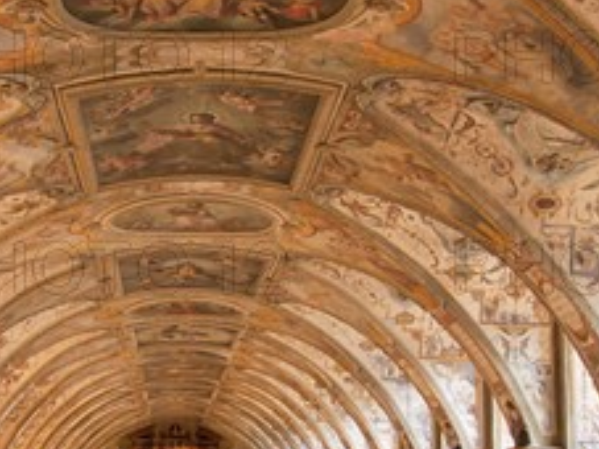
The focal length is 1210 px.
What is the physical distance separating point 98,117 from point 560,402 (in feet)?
27.8

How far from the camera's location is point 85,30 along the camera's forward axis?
11603mm

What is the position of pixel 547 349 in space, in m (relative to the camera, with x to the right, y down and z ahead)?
(3.80, 1.95, 19.06)

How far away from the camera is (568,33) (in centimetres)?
1021

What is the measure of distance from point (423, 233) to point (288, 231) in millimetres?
2781

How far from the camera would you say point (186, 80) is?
1298 cm

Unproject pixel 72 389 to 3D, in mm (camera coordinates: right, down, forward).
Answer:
(-7575, 5491, 39841)

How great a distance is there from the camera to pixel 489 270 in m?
18.8

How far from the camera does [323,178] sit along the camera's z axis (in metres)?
16.5

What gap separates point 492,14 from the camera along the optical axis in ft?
34.9

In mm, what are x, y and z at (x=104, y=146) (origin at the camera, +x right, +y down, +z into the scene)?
(-2488, -990, 15452)

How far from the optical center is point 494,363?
1895cm

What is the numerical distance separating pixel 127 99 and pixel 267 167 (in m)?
3.16

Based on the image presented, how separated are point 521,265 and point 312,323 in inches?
460

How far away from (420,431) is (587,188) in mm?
13664

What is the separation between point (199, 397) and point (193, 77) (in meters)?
37.0

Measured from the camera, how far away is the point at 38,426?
4147 centimetres

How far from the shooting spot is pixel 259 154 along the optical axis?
631 inches
